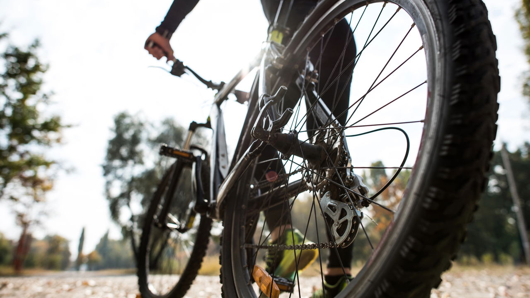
Query: In the real world, how wide is the green and yellow shoe seen at column 288, row 256?
Result: 0.11 meters
Query: Let's figure out how wide the down tube seen at column 217, row 152 is.
Result: 0.05 meters
Query: Please tell me whether the down tube seen at column 217, row 152 or the suspension fork seen at column 177, row 172 is farther from the camera.
Result: The suspension fork
